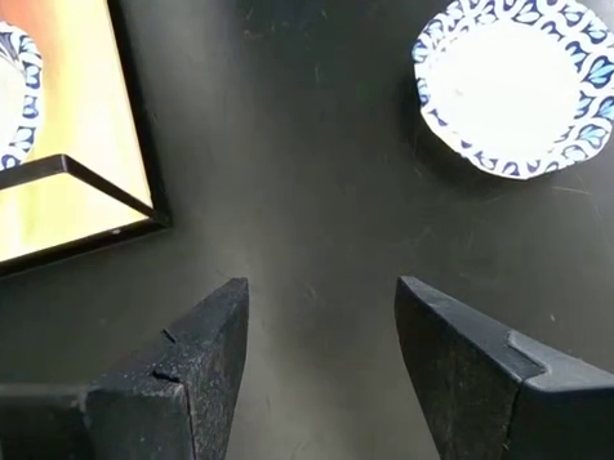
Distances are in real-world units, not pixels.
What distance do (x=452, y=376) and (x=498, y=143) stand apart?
36.8 cm

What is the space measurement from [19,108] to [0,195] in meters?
0.077

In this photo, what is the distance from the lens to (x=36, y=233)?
34.8cm

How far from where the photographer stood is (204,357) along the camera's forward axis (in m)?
0.065

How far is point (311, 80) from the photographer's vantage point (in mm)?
424

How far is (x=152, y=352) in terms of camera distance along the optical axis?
6.7cm

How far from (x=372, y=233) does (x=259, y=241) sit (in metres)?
0.104

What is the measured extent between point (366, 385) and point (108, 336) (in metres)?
0.236

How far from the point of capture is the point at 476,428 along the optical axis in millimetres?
74

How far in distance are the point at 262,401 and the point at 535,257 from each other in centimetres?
27.6

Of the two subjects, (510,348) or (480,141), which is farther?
(480,141)

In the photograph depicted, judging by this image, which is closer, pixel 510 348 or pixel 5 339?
pixel 510 348

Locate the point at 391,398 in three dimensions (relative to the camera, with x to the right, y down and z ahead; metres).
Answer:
(0.072, 0.146, 0.364)

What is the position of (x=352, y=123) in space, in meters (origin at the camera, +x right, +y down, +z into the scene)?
(0.044, -0.105, 0.413)

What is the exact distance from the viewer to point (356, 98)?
16.48 inches

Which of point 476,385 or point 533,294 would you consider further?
point 533,294

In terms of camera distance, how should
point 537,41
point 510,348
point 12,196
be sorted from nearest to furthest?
point 510,348
point 12,196
point 537,41

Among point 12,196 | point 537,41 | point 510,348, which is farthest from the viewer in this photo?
point 537,41

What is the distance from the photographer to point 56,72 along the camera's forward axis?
0.379 metres

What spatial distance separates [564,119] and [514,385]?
0.416 meters

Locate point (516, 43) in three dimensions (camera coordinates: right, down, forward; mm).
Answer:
(202, -181, 411)

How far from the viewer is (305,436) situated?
359 mm

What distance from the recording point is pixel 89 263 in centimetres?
39.1
